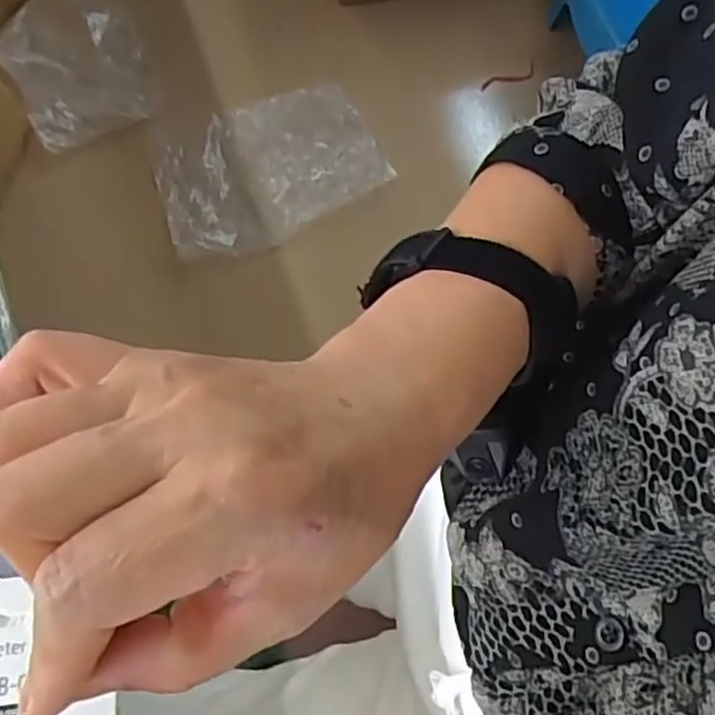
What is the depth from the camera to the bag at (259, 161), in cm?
117.7
